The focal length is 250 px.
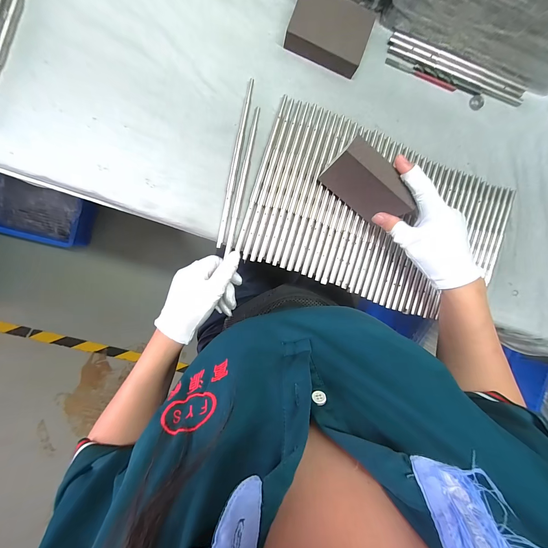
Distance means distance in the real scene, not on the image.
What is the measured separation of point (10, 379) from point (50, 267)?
2.535ft

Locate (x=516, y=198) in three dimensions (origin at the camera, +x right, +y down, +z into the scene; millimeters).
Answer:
(354, -110, 367)

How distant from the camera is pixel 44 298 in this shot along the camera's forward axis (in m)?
1.126

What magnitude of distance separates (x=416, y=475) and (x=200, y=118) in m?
0.383

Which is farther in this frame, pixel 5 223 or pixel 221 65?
pixel 5 223

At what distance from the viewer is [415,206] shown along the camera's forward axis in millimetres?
269

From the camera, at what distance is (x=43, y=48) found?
0.280 m

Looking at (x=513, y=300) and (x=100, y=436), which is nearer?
(x=100, y=436)

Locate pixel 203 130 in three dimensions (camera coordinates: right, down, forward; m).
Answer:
(-0.088, -0.178, 0.311)

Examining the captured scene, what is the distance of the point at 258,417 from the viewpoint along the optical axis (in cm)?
18.0

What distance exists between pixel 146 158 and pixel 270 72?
190 millimetres

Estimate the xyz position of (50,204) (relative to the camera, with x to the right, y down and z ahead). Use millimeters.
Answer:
(-733, -228, 824)

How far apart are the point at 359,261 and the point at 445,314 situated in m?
0.118

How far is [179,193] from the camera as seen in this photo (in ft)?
1.022

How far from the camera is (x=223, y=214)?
316 mm

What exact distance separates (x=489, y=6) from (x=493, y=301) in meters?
0.371

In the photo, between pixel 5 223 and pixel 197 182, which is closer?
pixel 197 182

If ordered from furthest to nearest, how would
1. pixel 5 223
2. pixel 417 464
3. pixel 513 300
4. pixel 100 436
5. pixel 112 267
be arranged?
pixel 112 267, pixel 5 223, pixel 513 300, pixel 100 436, pixel 417 464

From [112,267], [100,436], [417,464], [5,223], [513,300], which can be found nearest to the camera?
[417,464]

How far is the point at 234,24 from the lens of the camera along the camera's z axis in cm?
31.4

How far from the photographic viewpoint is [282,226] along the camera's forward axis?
1.072 ft

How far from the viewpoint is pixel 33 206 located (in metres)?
0.819

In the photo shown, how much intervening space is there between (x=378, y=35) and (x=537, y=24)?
0.177 meters
